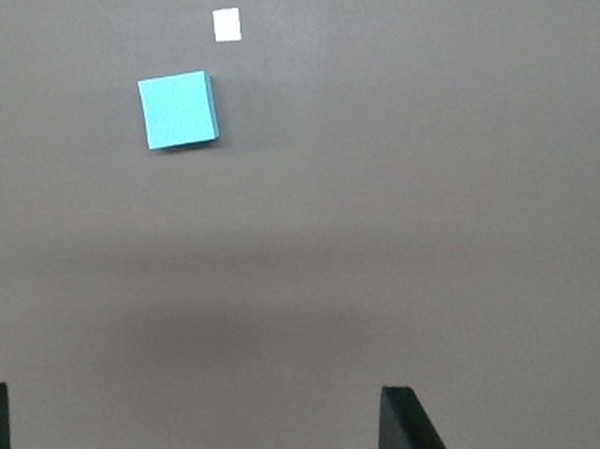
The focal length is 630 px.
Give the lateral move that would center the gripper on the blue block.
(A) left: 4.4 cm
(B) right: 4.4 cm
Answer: (A) left: 4.4 cm
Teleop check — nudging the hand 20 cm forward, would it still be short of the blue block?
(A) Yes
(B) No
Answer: (A) Yes
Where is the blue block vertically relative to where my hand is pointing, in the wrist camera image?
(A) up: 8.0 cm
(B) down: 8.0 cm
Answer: (A) up: 8.0 cm
